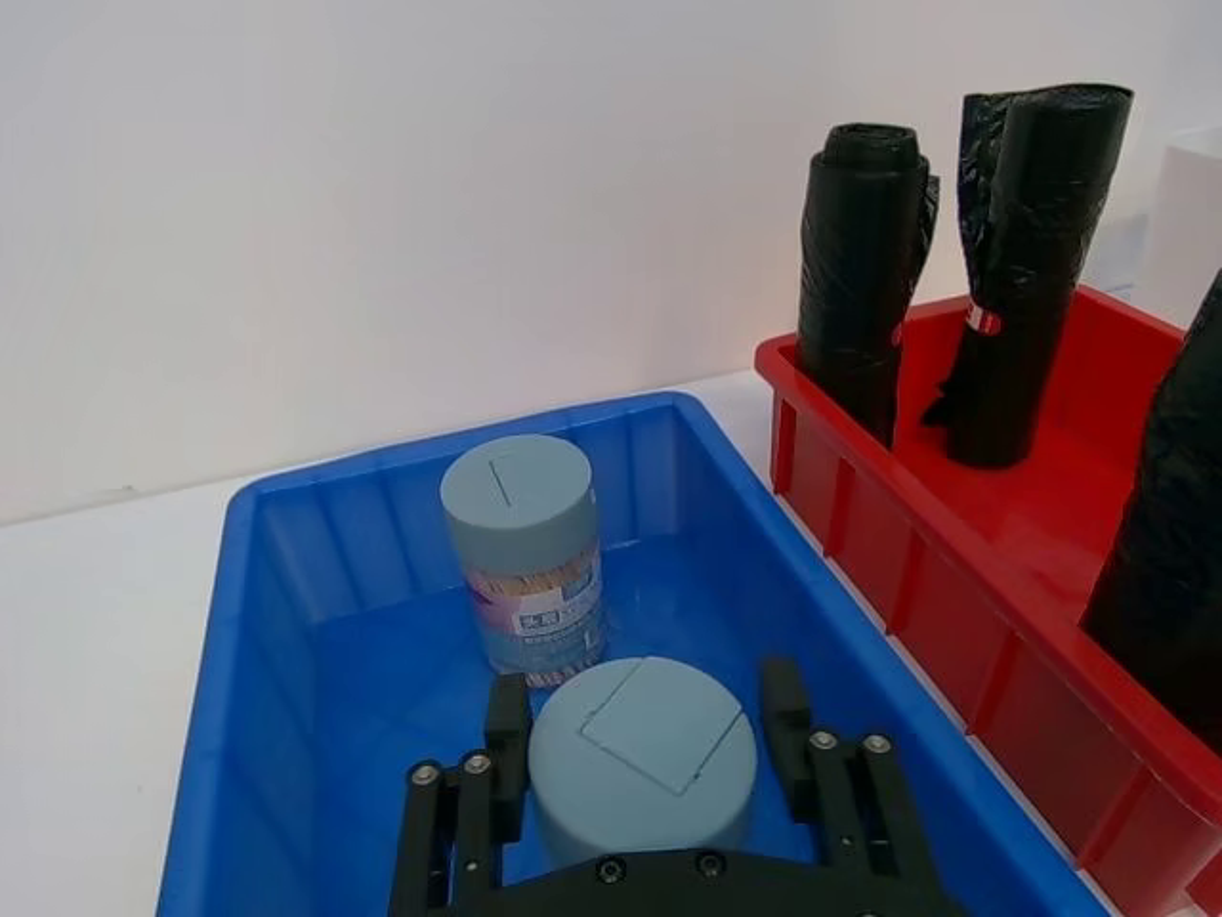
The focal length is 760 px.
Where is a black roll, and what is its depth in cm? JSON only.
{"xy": [871, 190], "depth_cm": 25.5}
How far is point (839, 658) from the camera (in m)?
0.207
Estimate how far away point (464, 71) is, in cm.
32.2
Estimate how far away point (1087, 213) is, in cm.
29.3
